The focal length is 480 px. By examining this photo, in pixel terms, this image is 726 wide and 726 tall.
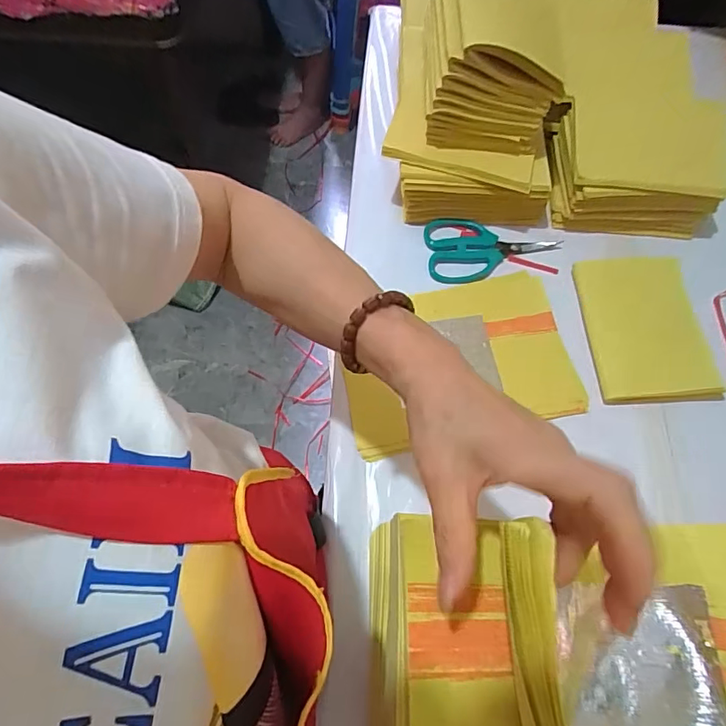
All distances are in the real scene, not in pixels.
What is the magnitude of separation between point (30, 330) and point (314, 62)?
198.6 centimetres

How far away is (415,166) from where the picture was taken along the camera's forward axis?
1.701 ft

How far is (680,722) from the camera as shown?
0.241 metres

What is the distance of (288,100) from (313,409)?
4.294 feet

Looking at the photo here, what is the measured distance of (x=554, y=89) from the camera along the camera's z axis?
46.5cm

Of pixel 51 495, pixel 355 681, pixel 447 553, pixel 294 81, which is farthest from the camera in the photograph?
pixel 294 81

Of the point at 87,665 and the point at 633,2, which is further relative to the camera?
the point at 633,2

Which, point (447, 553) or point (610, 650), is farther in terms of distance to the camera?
point (610, 650)

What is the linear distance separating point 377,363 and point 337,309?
0.124 feet

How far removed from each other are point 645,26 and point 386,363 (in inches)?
27.67

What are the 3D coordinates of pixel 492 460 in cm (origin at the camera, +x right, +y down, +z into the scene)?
(5.5, 4.1, 20.5)

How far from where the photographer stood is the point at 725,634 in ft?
0.804

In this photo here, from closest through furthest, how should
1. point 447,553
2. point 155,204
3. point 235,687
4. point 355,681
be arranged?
1. point 235,687
2. point 447,553
3. point 155,204
4. point 355,681

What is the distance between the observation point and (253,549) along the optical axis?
0.621ft

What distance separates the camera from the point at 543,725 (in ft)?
0.596

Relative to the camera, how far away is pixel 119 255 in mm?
221

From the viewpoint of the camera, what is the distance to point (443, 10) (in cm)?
51.2

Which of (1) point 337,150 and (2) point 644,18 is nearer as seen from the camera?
(2) point 644,18

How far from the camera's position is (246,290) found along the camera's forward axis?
311 mm

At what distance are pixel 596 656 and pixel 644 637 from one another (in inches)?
1.16

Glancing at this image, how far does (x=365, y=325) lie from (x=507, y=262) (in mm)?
349

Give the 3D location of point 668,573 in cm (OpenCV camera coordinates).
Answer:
(16.7, 11.5, 26.5)

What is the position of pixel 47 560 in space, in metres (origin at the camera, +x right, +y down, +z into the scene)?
(-0.095, 0.059, 0.145)
